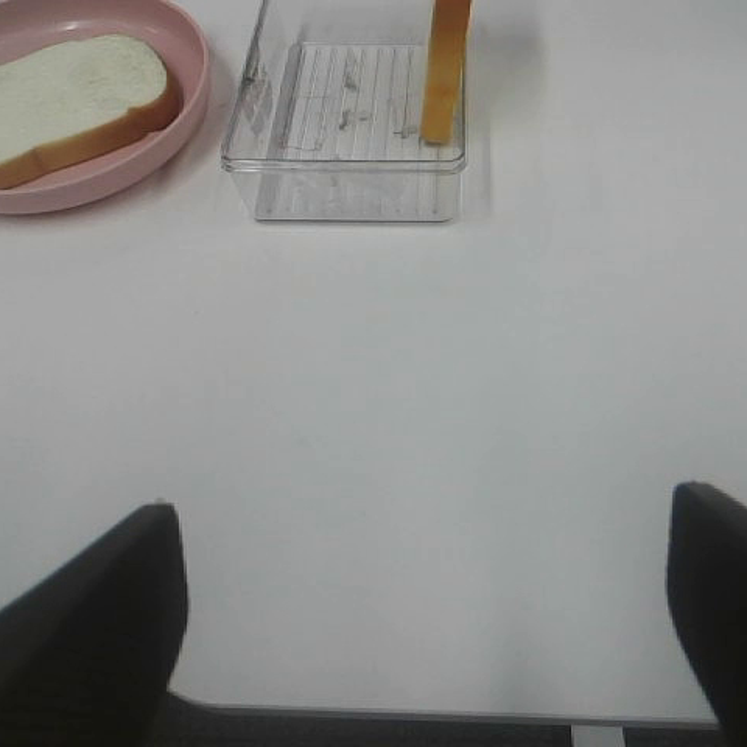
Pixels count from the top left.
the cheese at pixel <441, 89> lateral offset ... Right by 2.2 cm
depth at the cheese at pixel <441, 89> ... 44.8 cm
